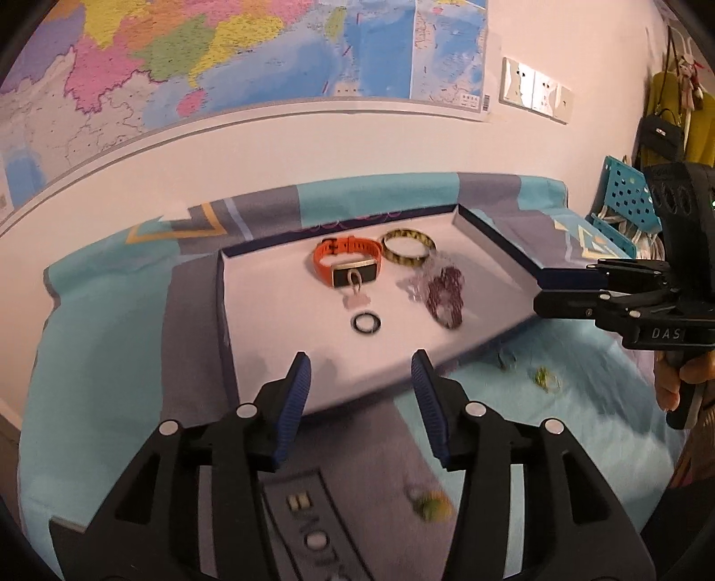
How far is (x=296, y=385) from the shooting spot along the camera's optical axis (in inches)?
3.83

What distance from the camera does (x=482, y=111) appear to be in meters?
0.345

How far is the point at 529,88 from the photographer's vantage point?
0.327 m

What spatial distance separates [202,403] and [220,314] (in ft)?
0.226

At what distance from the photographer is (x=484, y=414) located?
0.072m

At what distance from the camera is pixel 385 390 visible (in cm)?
15.7

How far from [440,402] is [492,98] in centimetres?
47.0

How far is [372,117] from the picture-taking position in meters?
0.309

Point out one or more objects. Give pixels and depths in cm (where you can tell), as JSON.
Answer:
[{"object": "map", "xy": [224, 52]}, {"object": "blue perforated basket", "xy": [625, 201]}, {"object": "shallow white tray", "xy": [268, 322], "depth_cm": 21.9}, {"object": "orange watch band", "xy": [346, 261]}, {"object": "yellow-black bangle", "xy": [409, 245]}, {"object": "dark red bead string", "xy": [444, 294]}]

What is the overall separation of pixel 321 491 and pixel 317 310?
14.4 centimetres

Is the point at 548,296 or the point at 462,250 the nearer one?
the point at 548,296

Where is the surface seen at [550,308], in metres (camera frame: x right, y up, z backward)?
(0.121, -0.013, -0.144)

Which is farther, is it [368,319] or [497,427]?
[368,319]

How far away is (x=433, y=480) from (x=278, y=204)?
1.069 feet

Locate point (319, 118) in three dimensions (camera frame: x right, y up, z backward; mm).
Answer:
(-50, 209, -288)

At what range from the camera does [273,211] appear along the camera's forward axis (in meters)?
0.324

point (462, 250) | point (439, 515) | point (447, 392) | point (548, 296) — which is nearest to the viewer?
point (447, 392)

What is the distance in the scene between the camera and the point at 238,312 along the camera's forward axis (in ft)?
0.733
